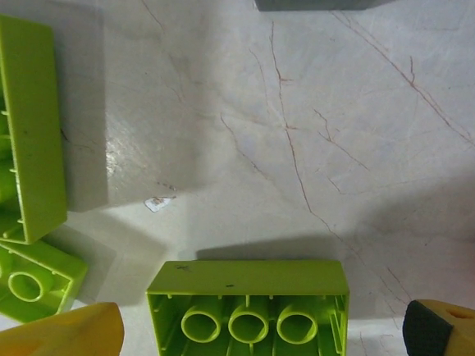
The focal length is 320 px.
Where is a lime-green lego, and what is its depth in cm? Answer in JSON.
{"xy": [254, 315], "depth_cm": 10.4}
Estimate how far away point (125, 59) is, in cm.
10.0
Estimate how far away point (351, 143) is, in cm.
10.4
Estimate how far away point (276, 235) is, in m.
0.117
